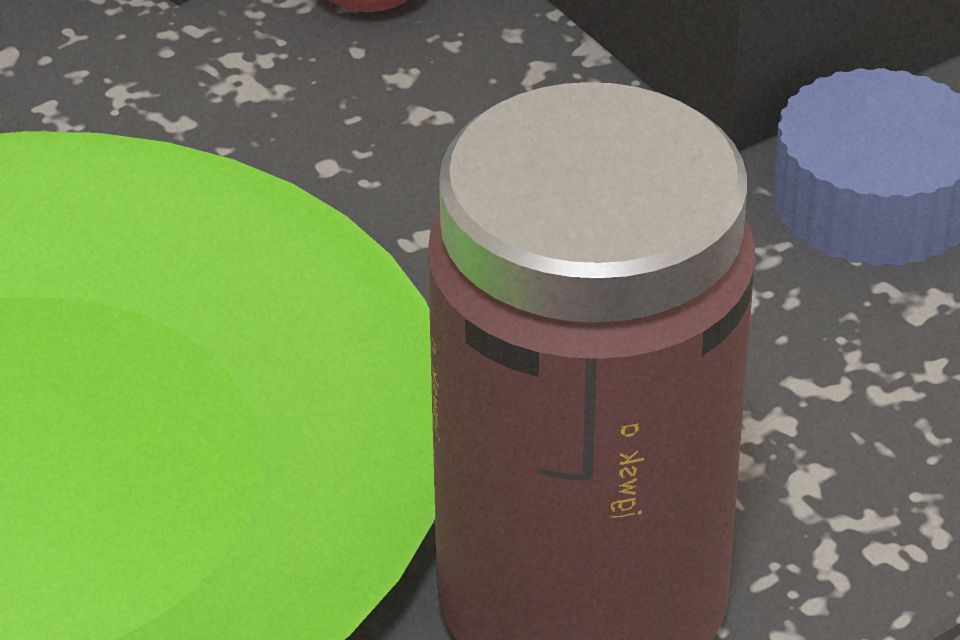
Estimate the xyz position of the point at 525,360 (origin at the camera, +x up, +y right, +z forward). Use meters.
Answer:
(-0.008, 0.009, 0.518)

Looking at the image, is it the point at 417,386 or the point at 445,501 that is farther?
the point at 417,386

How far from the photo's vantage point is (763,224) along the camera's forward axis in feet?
2.314

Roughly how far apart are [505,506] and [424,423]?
0.261ft

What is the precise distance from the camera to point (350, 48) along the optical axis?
764mm

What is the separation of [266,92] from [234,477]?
15.4 centimetres

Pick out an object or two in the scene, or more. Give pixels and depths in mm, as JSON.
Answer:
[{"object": "cap", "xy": [871, 166], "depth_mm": 686}]

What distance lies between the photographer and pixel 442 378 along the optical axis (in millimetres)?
544

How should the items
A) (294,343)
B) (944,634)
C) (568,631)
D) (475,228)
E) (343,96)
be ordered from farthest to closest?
(343,96) > (294,343) > (944,634) > (568,631) > (475,228)

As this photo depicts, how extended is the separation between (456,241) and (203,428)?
0.146 meters

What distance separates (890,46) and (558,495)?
0.247 metres

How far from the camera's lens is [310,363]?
65.2 centimetres

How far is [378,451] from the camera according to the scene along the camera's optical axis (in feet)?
2.043

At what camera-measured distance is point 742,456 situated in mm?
642

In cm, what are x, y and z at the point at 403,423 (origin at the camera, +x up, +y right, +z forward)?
(-2.4, -1.8, 62.7)

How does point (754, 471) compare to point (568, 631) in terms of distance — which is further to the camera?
point (754, 471)

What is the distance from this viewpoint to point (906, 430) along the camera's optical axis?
648 millimetres

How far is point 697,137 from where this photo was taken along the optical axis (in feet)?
1.743
